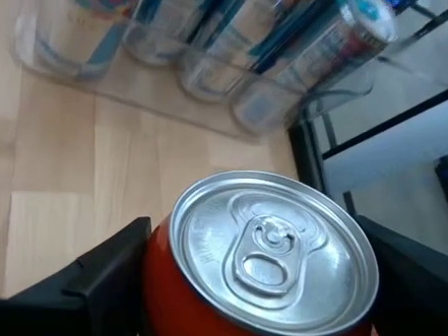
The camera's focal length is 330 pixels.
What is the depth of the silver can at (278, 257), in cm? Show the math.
Physical size ≈ 5.1 cm
Edges: (174, 210), (373, 300)
Apparent size = √((373 − 174)² + (300 − 210)²) = 218 px
Depth = focal length × physical size ÷ apparent size = 330 × 5.1 ÷ 218 = 7.7 cm
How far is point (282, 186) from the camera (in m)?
0.099
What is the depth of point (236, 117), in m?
0.292
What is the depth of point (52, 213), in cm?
19.7
